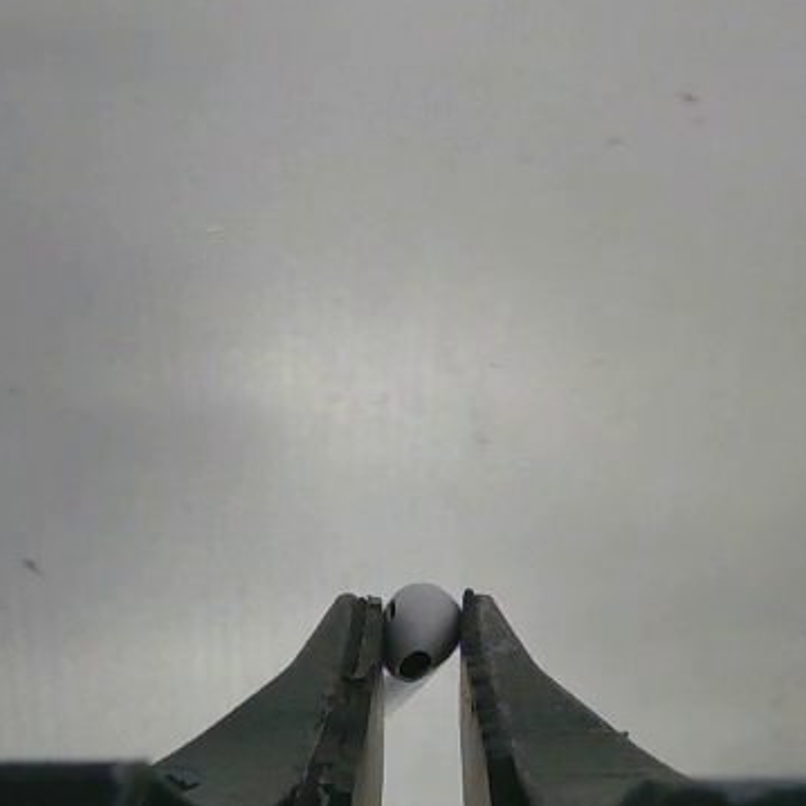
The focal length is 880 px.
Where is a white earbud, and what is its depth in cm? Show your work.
Position in the image: (418, 618)
Opposite edges: (422, 584), (422, 676)
Apparent size = 676 - 584 = 92 px
Real size ~ 1.5 cm
Depth = focal length * real size / apparent size = 880 * 1.5 / 92 = 14.3 cm
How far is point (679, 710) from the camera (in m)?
0.320
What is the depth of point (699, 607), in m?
0.312
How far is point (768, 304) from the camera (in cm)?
29.2
